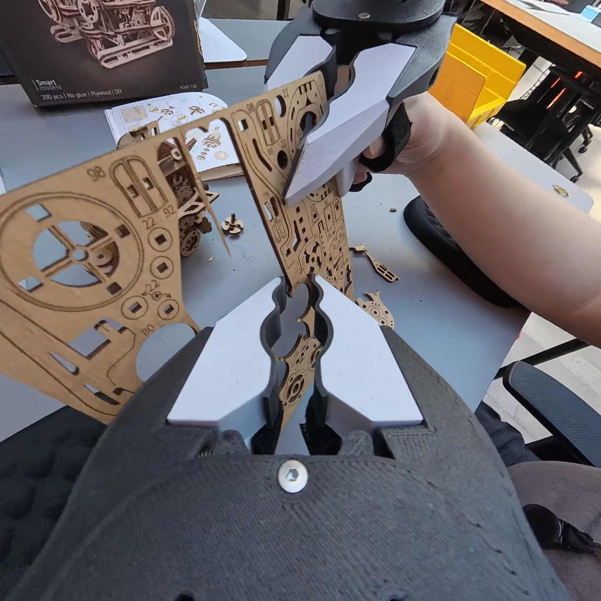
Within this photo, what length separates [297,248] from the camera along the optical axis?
0.136 metres

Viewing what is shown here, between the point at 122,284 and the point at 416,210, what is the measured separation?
1.111 ft

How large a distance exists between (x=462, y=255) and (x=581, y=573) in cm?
28.5

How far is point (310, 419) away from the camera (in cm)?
19.0

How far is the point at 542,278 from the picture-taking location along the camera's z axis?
0.808 feet

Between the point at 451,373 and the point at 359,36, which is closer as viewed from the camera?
the point at 359,36

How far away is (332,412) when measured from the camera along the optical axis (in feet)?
0.230

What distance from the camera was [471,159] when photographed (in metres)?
0.222

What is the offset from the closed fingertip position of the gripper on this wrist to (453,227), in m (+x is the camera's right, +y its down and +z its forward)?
(0.162, -0.062, 0.113)

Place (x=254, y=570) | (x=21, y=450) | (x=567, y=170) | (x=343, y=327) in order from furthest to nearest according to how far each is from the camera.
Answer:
(x=567, y=170) > (x=21, y=450) > (x=343, y=327) > (x=254, y=570)

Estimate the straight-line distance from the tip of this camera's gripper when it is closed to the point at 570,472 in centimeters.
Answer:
37.5

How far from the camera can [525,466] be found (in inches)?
12.03

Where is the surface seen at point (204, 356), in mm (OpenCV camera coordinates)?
(-31, 18, 83)

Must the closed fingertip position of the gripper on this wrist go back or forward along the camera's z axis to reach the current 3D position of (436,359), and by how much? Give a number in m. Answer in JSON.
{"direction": "forward", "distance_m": 0.092}

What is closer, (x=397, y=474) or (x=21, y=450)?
(x=397, y=474)

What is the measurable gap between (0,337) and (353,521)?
0.291 feet

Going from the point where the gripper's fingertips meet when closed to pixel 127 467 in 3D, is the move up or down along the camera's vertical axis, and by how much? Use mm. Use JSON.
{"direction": "down", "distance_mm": 51}

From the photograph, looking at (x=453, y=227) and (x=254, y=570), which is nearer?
(x=254, y=570)

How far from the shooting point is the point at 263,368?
78 millimetres

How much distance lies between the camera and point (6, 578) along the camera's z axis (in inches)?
4.43

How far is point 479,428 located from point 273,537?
53 mm

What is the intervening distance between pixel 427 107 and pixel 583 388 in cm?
174.6

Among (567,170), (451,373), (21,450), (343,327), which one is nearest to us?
(343,327)

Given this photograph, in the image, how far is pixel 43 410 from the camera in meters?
0.158

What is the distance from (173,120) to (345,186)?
27.2 centimetres

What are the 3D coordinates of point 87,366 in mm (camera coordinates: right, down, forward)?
(-65, 20, 78)

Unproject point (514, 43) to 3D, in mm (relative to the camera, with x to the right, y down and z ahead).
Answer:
(1088, -1304, 1282)
